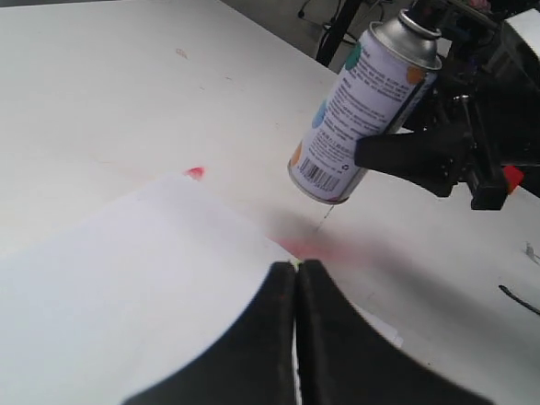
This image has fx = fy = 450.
I'm aiming for the can at (354,111): left or right from here? Tell me briefly. Answer: Hmm, right.
Measure how far the can at (354,111) sits above or below the gripper's centerline in the wrist view. Tell me briefly. Answer: Go 1.6 cm up.
The can at (354,111): how far in front of the fingers, along the direction the hand points? Tell me briefly. Answer: Estimated 19.9 cm.
